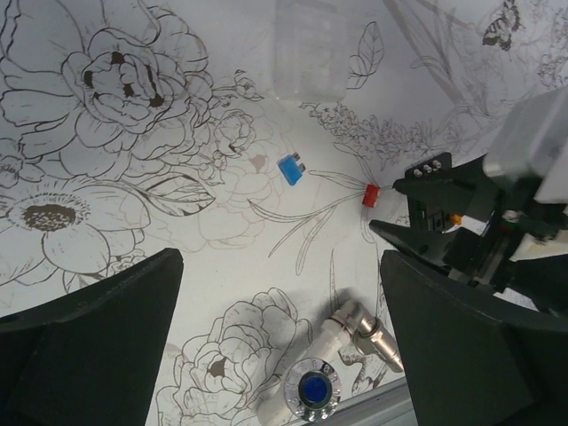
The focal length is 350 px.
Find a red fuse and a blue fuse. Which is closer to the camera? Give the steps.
Red fuse: pixel (371, 193), depth: about 30.9 cm
Blue fuse: pixel (293, 170), depth: about 26.0 cm
Depths: 26.0 < 30.9
Closer: blue fuse
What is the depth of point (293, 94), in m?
0.252
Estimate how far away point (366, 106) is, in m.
0.293
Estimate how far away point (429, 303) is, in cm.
10.1
